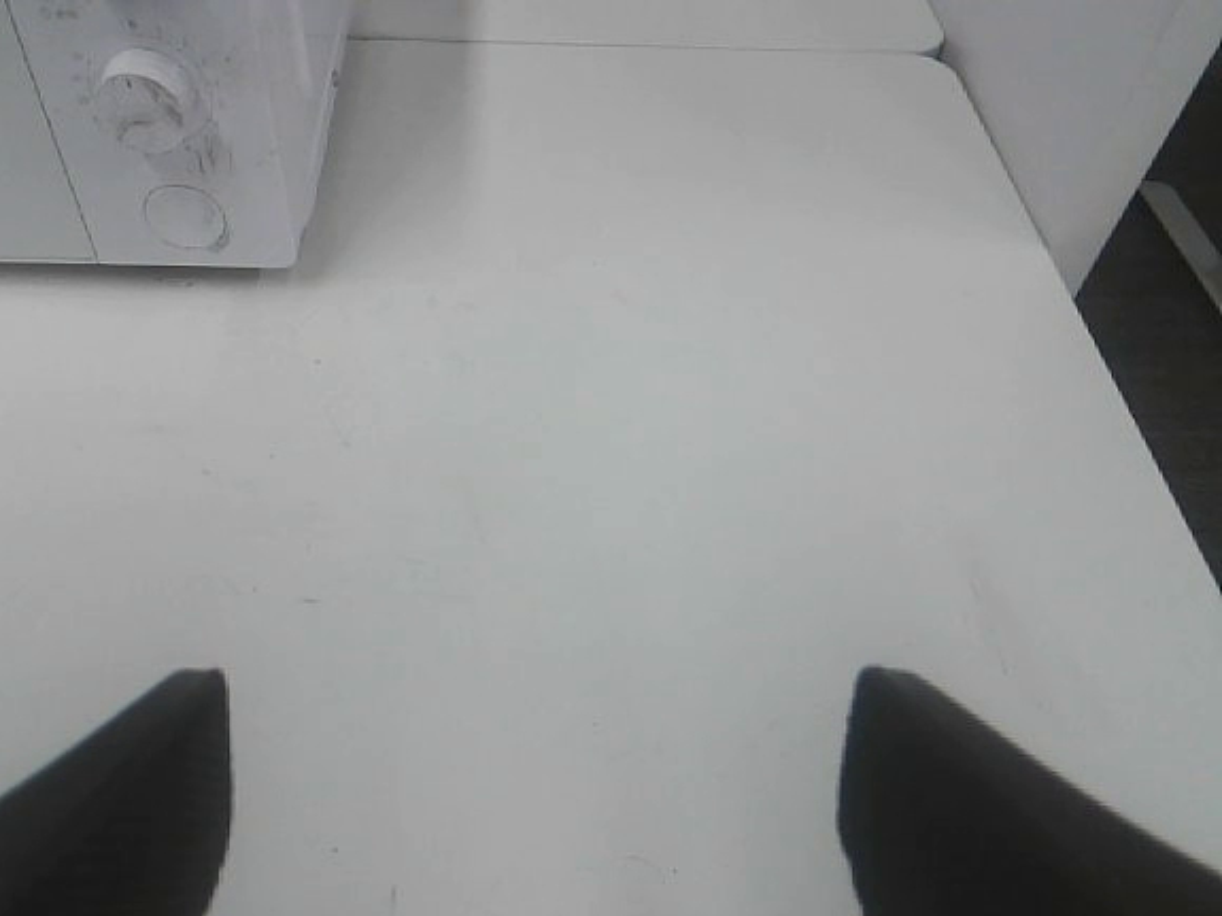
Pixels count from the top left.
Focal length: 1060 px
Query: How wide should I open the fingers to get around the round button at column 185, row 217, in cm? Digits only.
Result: 3.6
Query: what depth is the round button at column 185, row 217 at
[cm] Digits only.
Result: 48.8
